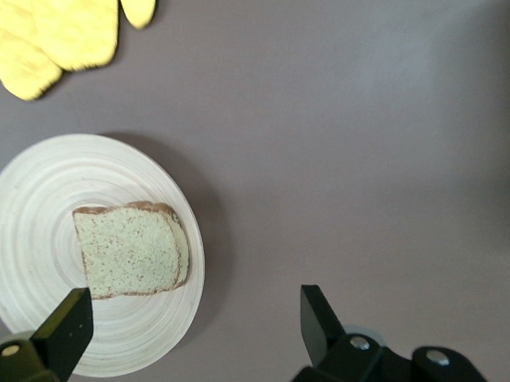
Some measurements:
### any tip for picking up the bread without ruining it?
grip it gently, it squashes easily

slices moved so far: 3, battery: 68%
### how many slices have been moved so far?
3 slices

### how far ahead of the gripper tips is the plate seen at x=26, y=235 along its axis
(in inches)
11.6 in.

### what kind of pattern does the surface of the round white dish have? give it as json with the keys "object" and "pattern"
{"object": "round white dish", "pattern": "concentric rings"}

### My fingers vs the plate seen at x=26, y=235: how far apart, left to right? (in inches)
9.5 in left.

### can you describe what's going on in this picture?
a white plate with sliced bread on it sits on the left of a plain grey surface. a fuzzy yellow item pokes in at the top left corner, and two black gripper fingers show along the bottom edge. the right side of the surface is mostly empty.

